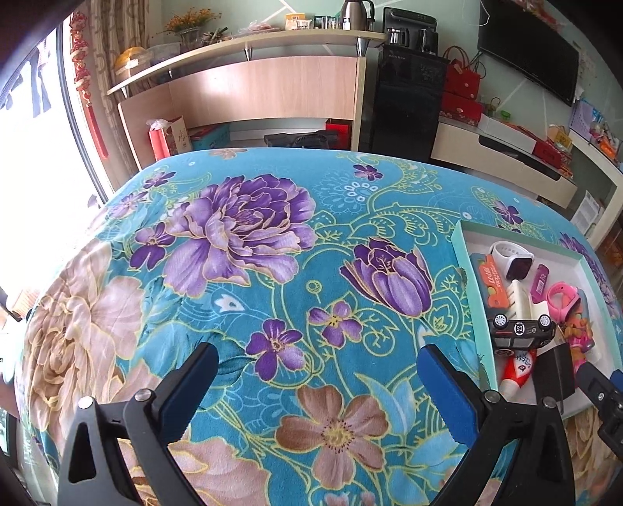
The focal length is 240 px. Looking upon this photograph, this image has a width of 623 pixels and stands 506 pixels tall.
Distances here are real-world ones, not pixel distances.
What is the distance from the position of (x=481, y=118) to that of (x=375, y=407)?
1604 mm

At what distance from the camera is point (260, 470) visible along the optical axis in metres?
0.117

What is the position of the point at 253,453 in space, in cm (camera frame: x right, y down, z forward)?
(-4.2, 12.0, 12.4)

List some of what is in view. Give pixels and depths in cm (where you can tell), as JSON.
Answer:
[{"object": "toy car", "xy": [519, 330]}, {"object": "black cabinet", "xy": [405, 101], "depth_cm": 87.9}, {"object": "wooden counter", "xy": [253, 85], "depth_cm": 102.6}, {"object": "lid", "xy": [474, 289], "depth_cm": 18.4}]

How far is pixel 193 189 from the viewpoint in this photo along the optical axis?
1.035ft

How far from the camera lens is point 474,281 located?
183 mm

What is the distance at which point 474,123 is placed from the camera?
0.989 m

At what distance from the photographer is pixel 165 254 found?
234mm

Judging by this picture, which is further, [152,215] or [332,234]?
[152,215]

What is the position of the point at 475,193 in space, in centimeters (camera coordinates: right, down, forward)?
(26.2, -13.4, 31.3)

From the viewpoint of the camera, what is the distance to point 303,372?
0.164 metres

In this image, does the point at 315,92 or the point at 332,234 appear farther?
the point at 315,92

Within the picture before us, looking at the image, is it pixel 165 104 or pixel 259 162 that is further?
pixel 165 104

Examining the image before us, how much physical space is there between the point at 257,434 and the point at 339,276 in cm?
15.1

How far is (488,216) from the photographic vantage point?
281 millimetres

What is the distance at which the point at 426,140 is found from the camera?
1015 mm

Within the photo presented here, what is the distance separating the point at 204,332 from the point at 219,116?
5.117 feet

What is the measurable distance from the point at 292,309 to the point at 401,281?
0.351 ft
